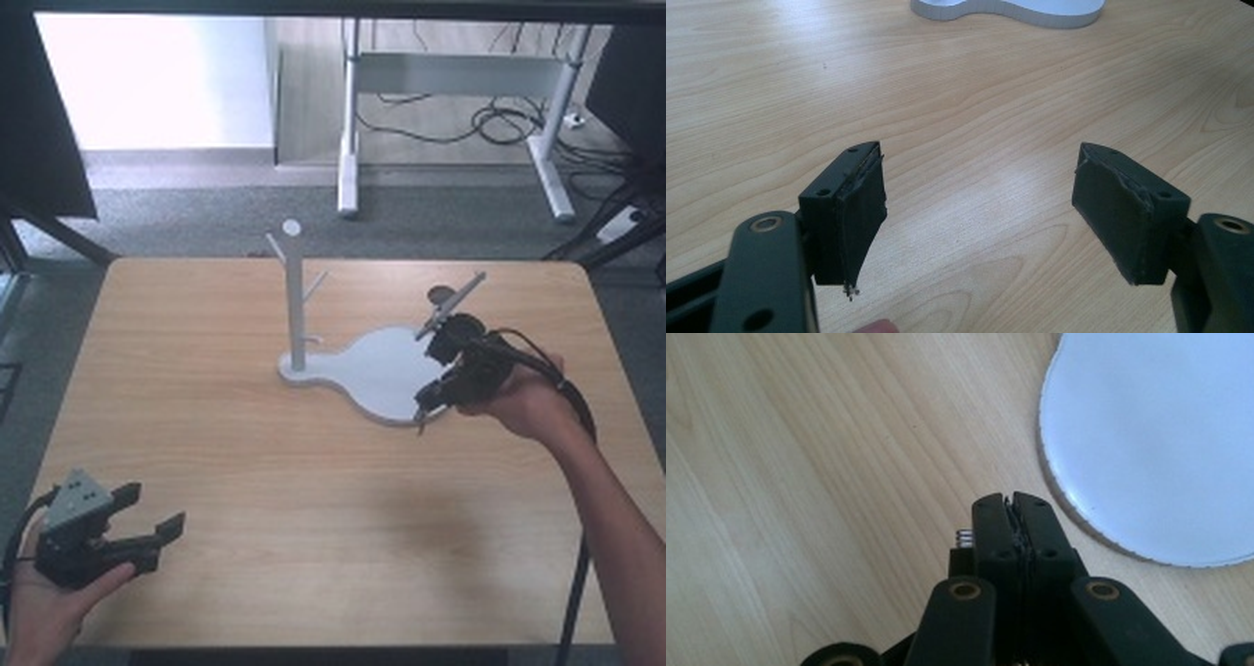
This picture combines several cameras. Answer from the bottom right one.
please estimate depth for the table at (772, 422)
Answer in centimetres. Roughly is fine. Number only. 26
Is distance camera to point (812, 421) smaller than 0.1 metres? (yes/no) No
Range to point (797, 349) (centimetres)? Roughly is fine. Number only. 26
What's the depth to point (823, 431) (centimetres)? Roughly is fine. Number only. 25
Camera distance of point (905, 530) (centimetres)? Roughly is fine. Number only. 24
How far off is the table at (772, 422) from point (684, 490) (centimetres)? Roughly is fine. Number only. 7
